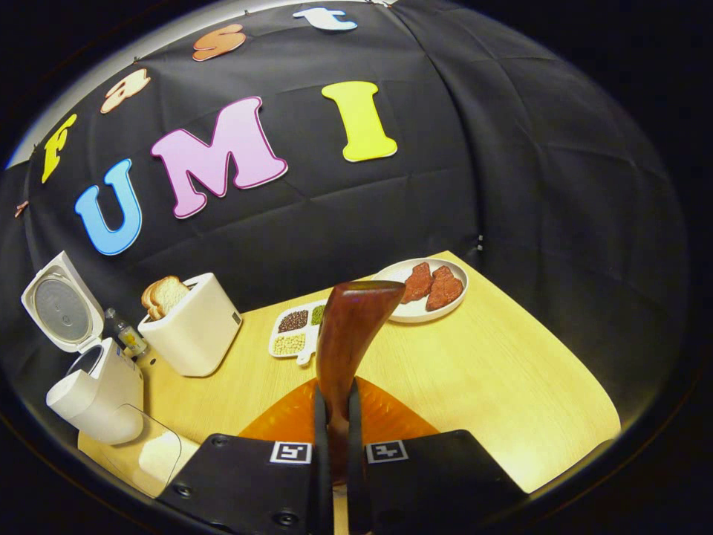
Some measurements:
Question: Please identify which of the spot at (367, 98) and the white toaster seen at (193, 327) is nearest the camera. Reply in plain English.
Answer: the white toaster seen at (193, 327)

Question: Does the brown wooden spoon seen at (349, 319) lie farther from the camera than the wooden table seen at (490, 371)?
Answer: No

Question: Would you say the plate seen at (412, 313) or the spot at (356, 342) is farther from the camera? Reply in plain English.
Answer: The plate seen at (412, 313) is further away.

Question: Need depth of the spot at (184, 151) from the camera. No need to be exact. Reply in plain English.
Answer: Depth: 45 centimetres.

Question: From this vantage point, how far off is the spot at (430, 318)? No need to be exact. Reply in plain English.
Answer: It's roughly 36 centimetres from the lens.

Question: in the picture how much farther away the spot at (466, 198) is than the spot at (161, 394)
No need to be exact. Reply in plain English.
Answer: About 38 centimetres.

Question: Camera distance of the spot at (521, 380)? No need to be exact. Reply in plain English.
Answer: Approximately 21 centimetres.

